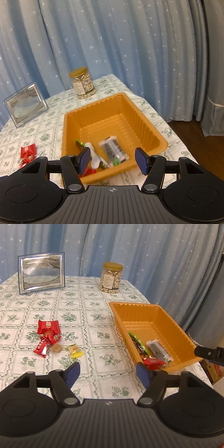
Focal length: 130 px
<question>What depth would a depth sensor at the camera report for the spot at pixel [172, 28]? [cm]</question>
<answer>From the viewpoint of this photo, the spot at pixel [172, 28] is 83.6 cm away.</answer>
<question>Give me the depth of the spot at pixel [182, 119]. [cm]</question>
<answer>The image puts the spot at pixel [182, 119] at a depth of 131.3 cm.</answer>
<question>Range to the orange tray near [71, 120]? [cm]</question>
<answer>Along the camera's viewing axis, the orange tray near [71, 120] is 41.4 cm out.</answer>
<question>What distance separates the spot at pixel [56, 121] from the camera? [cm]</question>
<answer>The distance between the lens and the spot at pixel [56, 121] is 51.5 cm.</answer>
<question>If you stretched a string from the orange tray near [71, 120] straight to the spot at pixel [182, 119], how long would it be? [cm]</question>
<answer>Measured point to point, the orange tray near [71, 120] and the spot at pixel [182, 119] are 129.9 cm apart.</answer>
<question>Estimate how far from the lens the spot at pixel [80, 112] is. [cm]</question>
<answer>The spot at pixel [80, 112] has a depth from the camera of 42.0 cm.</answer>
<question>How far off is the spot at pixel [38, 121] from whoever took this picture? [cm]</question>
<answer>Seen from the camera, the spot at pixel [38, 121] lies at a depth of 56.7 cm.</answer>
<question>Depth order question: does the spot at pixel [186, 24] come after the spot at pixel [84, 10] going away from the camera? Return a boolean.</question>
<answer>True</answer>
